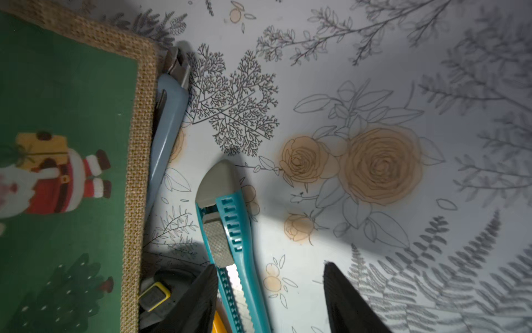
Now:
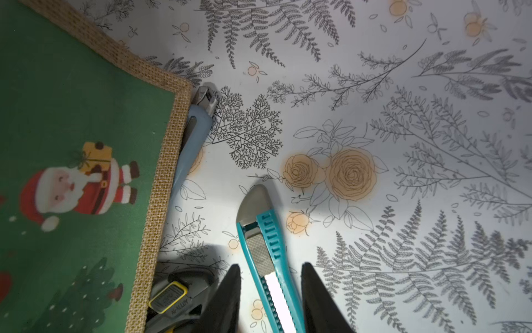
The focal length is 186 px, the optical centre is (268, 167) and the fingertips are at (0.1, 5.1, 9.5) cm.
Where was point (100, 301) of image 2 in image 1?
[90, 294]
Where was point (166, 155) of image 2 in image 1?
[136, 142]
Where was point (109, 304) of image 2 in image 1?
[101, 295]
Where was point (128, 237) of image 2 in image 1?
[109, 232]
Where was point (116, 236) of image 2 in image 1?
[96, 231]
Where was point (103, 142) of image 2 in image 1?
[49, 131]
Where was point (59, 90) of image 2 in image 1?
out of view
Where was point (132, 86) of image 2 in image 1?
[77, 56]
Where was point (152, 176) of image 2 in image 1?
[125, 166]
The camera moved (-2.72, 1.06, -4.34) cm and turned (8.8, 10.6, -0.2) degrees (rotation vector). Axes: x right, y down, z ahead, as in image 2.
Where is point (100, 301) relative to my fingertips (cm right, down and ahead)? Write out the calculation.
In image 1: (90, 294)
Lens distortion: small
Corrected for the turn = (90, 294) rotated by (-8.8, -10.6, 0.2) degrees = (-32, 385)
Disparity in x = -32 - 100 = -132 px
Pixels from centre = -32 - 268 = -300 px
Depth = (focal length * move right - pixels from centre * move ahead) / disparity = (186 * (-2.72) - (-300) * (-4.34)) / (-132) = (-505.92 - 1302) / (-132) = -1807.92 / (-132) = 13.7 cm
Right of the camera ≈ -12.4 cm
Down from the camera ≈ 9.2 cm
Offset = (right, down, depth) - fingertips = (-12.4, 9.2, 13.7) - (0.1, 5.1, 9.5) = (-12.5, 4.1, 4.2) cm
Between the fingers? no
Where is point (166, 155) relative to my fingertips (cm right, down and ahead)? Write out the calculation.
In image 1: (136, 142)
Lens distortion: small
Corrected for the turn = (136, 142) rotated by (-8.8, -10.6, 0.2) degrees = (78, 168)
Disparity in x = 78 - 166 = -88 px
Pixels from centre = 78 - 268 = -190 px
Depth = (focal length * move right - pixels from centre * move ahead) / disparity = (186 * (-2.72) - (-190) * (-4.34)) / (-88) = (-505.92 - 824.6) / (-88) = -1330.52 / (-88) = 15.1 cm
Right of the camera = (x - centre x) * depth / focal length = (166 - 268) * 15.1 / 186 = -8.3 cm
Down from the camera = (y - centre y) * depth / focal length = (155 - 167) * 15.1 / 186 = -1.0 cm
Offset = (right, down, depth) - fingertips = (-8.3, -1.0, 15.1) - (0.1, 5.1, 9.5) = (-8.4, -6.1, 5.6) cm
Between the fingers? no
